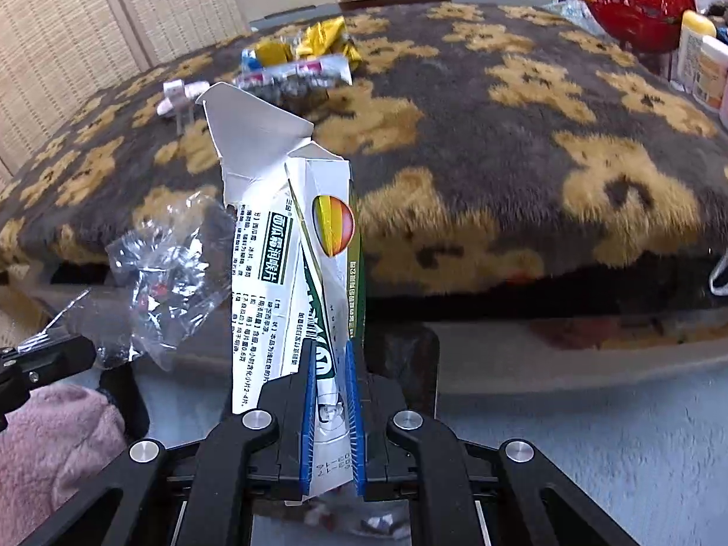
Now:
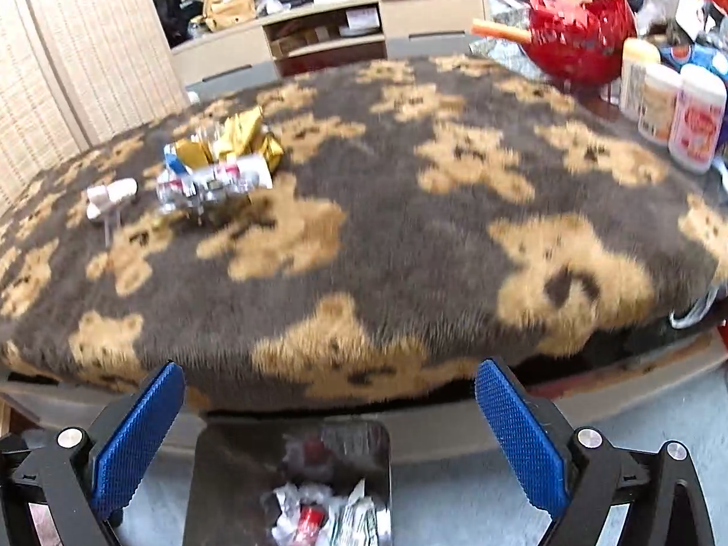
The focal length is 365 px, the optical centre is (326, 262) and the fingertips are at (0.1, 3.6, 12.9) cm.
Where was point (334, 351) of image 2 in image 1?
[410, 218]
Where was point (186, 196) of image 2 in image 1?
[265, 88]
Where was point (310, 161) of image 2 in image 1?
[386, 72]
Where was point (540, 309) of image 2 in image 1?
[600, 205]
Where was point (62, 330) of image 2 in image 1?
[125, 207]
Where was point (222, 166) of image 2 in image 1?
[304, 63]
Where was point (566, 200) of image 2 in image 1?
[623, 129]
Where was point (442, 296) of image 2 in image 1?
[513, 180]
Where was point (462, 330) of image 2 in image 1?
[531, 211]
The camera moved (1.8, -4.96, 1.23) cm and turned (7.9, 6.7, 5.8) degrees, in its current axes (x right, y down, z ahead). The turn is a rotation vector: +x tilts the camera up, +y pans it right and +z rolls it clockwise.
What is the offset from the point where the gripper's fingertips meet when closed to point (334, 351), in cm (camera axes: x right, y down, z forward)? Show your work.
Same point in image 1: (410, 218)
Lens distortion: small
Without the rotation = (410, 218) rotated by (-7.9, -6.7, -5.8) degrees = (363, 263)
Parallax in y = 263 - 351 = -88 px
Pixels from centre = 263 - 262 = 1 px
Depth = (focal length * move down - pixels from centre * move ahead) / parallax = (365 * (-4.96) - 1 * 1.23) / (-88) = (-1810.4 - 1.23) / (-88) = -1811.63 / (-88) = 20.6 cm
Right of the camera ≈ 0.5 cm
Down from the camera ≈ 5.2 cm
Offset = (right, down, depth) - fingertips = (0.5, 5.2, 20.6) - (0.1, 3.6, 12.9) = (0.4, 1.6, 7.7) cm
Between the fingers? no
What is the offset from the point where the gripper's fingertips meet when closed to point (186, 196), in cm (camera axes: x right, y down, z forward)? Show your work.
Same point in image 1: (265, 88)
Lens distortion: too large to triangulate
Depth by eye ≈ 28.4 cm
Right of the camera ≈ -11.7 cm
Down from the camera ≈ -5.5 cm
Offset = (right, down, depth) - fingertips = (-11.7, -5.5, 28.4) - (0.1, 3.6, 12.9) = (-11.8, -9.1, 15.5) cm
Between the fingers? no
